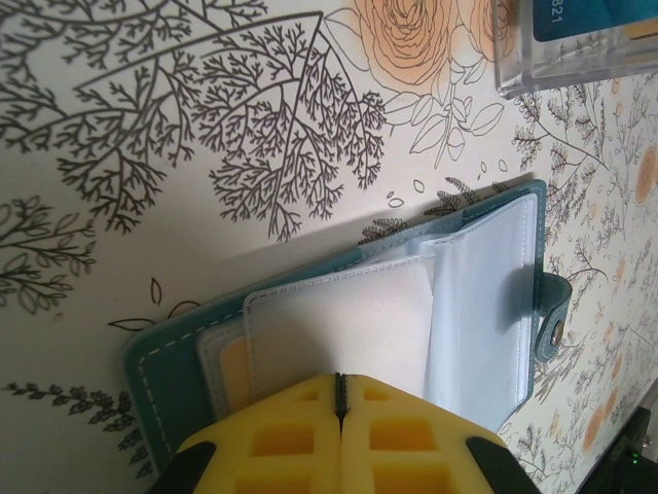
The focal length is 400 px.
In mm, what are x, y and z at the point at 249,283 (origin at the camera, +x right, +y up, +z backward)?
(-18, -8, -85)

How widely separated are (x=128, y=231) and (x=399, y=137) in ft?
0.23

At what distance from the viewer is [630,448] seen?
395 millimetres

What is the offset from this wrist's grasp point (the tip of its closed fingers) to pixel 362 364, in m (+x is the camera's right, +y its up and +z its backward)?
(0.006, 0.003, -0.013)

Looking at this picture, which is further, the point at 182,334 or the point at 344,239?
the point at 344,239

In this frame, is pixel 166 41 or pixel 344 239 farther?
pixel 344 239

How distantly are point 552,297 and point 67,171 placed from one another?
6.92 inches

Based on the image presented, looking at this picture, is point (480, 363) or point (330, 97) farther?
point (480, 363)

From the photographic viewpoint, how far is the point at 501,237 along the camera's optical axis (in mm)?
143

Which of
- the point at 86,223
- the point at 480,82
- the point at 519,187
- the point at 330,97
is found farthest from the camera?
the point at 519,187

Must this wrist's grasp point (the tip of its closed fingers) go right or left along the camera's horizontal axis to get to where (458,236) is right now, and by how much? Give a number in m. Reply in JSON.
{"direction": "right", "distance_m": 0.037}

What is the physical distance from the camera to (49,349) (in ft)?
0.21

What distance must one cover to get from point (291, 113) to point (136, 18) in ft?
0.10

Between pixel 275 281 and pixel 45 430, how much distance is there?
47 millimetres

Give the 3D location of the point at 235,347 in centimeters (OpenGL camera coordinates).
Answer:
(-2.0, -2.0, -8.2)

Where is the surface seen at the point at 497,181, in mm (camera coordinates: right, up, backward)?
(59, 24, -143)

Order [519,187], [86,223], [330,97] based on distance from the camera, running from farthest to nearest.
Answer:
1. [519,187]
2. [330,97]
3. [86,223]

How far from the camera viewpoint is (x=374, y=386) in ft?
0.27

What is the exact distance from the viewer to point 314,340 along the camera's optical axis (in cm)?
9.4

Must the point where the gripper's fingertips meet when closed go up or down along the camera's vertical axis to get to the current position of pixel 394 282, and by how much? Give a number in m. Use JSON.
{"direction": "up", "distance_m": 0.025}

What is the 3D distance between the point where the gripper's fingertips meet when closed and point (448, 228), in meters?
0.06

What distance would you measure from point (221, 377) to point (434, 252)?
0.225ft

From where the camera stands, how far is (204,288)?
0.08 metres

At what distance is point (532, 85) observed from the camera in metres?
0.14

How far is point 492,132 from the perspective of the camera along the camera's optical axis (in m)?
0.14

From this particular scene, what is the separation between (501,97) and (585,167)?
0.303 ft

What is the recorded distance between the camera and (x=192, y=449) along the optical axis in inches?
2.39
